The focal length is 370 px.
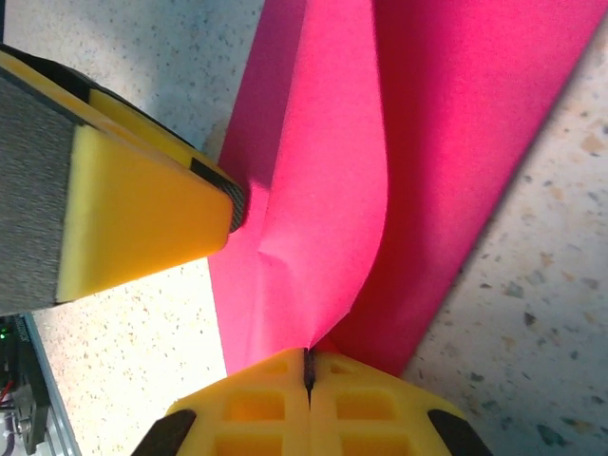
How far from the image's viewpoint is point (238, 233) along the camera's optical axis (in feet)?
0.424

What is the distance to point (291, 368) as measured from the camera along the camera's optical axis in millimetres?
79

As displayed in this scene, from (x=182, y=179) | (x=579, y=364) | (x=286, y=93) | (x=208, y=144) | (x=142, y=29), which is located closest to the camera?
(x=579, y=364)

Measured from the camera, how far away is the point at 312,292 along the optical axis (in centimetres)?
9.1

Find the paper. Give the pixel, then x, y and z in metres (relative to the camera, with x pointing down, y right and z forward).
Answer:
(323,199), at (-0.008, 0.004, 0.088)

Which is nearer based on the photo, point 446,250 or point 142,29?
point 446,250

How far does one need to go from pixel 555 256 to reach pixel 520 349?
0.062 ft

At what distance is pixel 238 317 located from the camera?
0.128 metres

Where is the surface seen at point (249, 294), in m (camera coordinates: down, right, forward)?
(0.021, -0.019, 0.124)

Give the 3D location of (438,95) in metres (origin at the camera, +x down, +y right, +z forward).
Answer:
(-0.028, 0.027, 0.075)

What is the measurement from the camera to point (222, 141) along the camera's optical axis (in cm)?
13.6

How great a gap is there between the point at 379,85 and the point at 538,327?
2.28 inches

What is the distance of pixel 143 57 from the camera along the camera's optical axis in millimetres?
181

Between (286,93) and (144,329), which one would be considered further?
(144,329)

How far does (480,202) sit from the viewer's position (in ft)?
0.240

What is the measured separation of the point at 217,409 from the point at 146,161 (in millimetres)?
50

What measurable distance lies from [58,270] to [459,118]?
3.31 inches

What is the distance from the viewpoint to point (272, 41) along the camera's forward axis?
116mm
